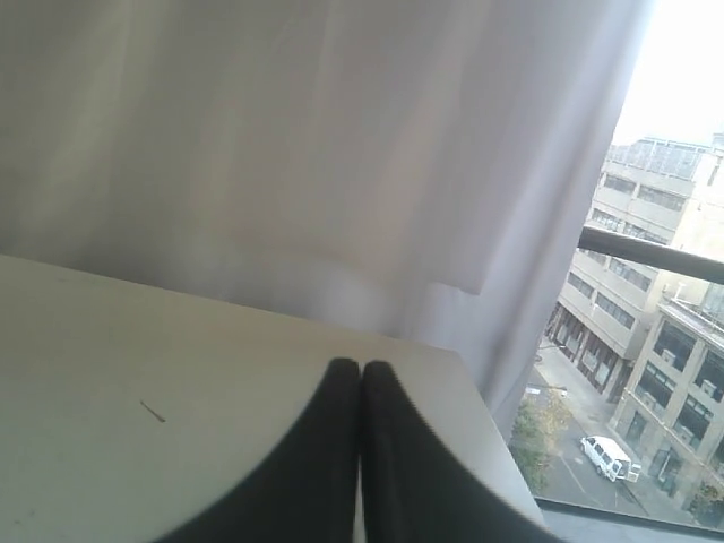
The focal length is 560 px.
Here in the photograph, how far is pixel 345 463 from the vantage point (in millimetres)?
78

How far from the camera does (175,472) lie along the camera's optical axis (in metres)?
0.41

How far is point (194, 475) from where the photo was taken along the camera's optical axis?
0.41 m

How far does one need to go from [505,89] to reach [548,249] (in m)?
0.20

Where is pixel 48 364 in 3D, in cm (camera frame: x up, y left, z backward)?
(-10.7, 27.8, -50.1)

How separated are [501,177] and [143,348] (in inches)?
17.34

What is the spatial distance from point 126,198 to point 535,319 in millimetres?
533

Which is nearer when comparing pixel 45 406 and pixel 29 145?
pixel 45 406

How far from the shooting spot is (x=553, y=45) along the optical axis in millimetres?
623

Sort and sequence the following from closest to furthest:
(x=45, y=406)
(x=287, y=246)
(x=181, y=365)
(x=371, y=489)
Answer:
(x=371, y=489) → (x=45, y=406) → (x=181, y=365) → (x=287, y=246)

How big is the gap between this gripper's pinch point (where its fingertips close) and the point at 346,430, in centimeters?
3.4

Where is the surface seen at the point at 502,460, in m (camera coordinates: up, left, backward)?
(-0.207, -0.136, -0.537)

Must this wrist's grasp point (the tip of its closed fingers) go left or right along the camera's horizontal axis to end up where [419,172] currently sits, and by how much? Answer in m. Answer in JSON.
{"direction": "right", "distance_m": 0.071}

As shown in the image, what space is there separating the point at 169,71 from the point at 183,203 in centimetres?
15.1

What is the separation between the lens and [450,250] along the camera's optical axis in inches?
27.48

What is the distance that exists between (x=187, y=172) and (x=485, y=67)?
368 mm

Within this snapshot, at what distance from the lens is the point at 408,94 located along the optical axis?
0.64 meters

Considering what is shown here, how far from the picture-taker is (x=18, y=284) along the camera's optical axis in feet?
2.08

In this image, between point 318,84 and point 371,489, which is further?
point 318,84

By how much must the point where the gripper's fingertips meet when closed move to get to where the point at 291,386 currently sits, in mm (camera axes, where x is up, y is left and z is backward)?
(-112, 70, -447)

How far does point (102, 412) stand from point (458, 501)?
459 mm

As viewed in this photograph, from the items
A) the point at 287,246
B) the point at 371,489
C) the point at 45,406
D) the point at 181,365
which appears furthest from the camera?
the point at 287,246

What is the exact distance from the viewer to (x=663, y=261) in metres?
0.95

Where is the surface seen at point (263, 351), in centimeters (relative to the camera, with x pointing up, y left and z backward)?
(-11.9, 10.9, -62.5)

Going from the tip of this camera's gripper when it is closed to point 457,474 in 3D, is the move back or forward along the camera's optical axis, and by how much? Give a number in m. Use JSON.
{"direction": "back", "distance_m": 0.044}

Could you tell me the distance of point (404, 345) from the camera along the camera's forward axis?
0.74 metres

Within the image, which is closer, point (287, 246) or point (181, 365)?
point (181, 365)
